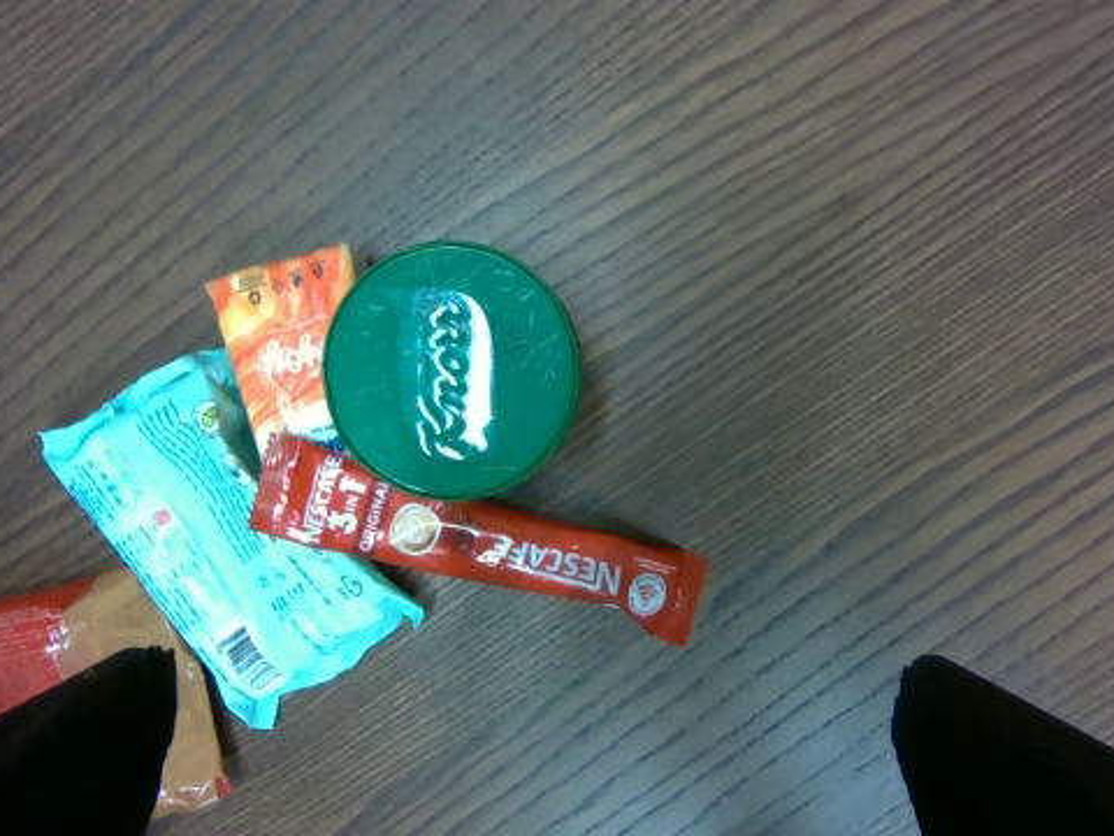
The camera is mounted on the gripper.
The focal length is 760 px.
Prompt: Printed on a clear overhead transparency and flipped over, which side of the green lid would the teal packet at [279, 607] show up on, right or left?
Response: right

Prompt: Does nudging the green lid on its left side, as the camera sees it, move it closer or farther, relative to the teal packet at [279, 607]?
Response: farther

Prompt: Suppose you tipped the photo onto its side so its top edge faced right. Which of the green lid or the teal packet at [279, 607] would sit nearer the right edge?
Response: the green lid

